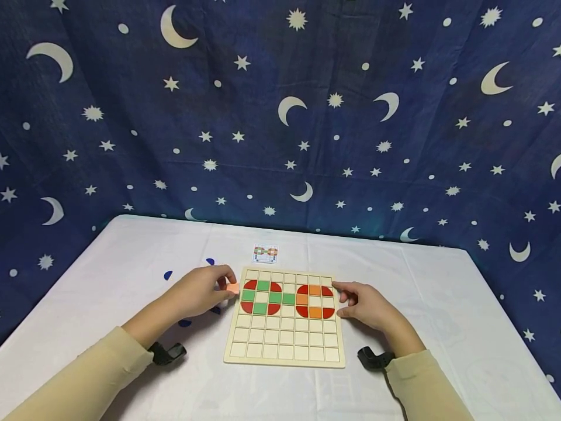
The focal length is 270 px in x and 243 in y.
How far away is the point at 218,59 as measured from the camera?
51.8 centimetres

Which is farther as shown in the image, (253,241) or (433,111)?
(253,241)

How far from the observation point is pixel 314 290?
2.036 ft

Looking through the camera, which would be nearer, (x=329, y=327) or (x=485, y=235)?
(x=329, y=327)

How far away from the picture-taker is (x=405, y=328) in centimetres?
47.3

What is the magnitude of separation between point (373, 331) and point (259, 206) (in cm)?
43.5

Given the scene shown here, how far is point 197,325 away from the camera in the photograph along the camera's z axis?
0.550 m

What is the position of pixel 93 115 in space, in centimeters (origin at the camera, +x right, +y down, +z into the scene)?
(-37.3, -21.3, 58.0)

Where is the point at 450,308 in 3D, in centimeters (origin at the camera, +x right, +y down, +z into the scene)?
(39.8, 25.4, 61.0)

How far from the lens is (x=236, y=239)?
2.422ft

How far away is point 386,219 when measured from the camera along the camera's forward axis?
77.6 cm

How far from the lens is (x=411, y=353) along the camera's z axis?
1.486ft

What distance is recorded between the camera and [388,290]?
643 mm

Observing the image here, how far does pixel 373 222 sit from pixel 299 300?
347mm

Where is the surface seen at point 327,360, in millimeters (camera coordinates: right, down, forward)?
(88, 311, 504)

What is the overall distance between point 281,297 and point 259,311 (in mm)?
59

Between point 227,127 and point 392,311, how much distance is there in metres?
0.538

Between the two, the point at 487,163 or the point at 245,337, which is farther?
the point at 487,163

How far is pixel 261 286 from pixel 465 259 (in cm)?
59.0

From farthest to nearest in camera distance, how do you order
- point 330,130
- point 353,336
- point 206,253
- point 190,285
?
1. point 206,253
2. point 330,130
3. point 353,336
4. point 190,285

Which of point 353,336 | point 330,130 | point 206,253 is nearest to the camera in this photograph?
point 353,336

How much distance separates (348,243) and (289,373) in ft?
1.333

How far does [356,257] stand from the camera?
2.396 ft
